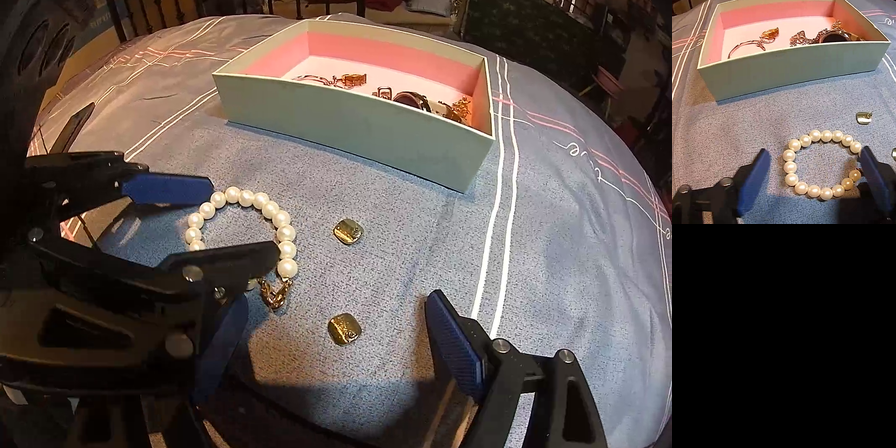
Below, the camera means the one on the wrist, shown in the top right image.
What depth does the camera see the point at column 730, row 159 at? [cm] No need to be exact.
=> approx. 13 cm
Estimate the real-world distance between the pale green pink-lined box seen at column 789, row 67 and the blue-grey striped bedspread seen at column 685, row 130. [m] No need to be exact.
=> approx. 0.13 m
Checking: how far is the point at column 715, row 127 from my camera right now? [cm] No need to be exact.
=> approx. 15 cm
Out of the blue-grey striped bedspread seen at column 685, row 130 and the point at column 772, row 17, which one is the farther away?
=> the point at column 772, row 17
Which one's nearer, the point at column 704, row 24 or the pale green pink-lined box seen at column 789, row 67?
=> the pale green pink-lined box seen at column 789, row 67
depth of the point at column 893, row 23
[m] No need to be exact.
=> approx. 0.24 m
